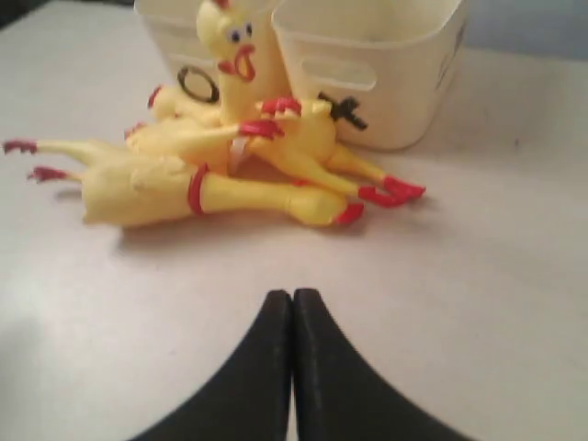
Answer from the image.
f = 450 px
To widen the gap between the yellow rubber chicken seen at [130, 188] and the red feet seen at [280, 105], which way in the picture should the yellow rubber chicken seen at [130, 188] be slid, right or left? left
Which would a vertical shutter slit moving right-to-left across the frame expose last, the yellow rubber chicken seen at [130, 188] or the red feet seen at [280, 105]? the yellow rubber chicken
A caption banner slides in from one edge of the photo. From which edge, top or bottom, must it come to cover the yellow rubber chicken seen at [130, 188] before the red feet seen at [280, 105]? bottom
